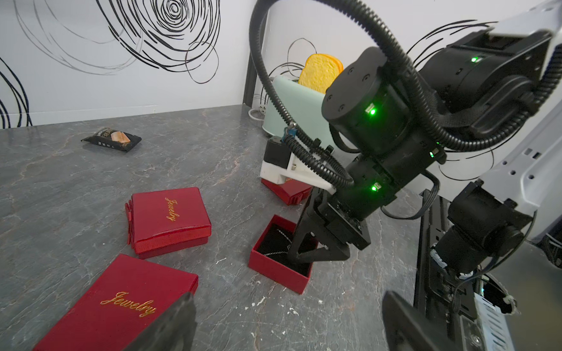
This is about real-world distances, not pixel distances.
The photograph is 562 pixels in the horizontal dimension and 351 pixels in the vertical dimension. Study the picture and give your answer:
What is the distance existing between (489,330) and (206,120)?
28.60 inches

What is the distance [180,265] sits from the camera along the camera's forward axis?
10.84 inches

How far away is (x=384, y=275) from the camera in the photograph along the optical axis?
341mm

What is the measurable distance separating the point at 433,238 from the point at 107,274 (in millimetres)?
530

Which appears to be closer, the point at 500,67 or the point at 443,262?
the point at 500,67

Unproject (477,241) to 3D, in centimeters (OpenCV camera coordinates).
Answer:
(30.5, 9.6, 32.0)

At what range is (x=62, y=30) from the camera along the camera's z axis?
1.439 ft

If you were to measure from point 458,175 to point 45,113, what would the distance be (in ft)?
3.305

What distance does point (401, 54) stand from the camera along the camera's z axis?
137mm

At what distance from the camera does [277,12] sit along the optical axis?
0.740 metres

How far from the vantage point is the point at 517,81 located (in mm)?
156

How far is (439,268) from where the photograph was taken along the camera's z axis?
0.367 m

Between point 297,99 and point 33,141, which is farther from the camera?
point 297,99

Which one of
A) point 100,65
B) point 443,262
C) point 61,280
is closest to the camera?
point 61,280

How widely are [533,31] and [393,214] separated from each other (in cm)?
38.3

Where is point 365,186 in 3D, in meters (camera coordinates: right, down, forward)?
(0.087, 0.011, 0.215)

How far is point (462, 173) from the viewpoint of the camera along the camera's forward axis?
58.2 centimetres

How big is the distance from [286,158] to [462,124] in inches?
6.30

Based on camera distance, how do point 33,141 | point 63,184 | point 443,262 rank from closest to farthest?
point 63,184 → point 443,262 → point 33,141

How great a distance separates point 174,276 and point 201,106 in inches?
25.14

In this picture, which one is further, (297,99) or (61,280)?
(297,99)

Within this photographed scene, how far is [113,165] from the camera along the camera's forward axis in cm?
39.3

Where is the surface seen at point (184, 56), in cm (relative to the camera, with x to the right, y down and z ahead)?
(-27.9, -32.5, 63.9)
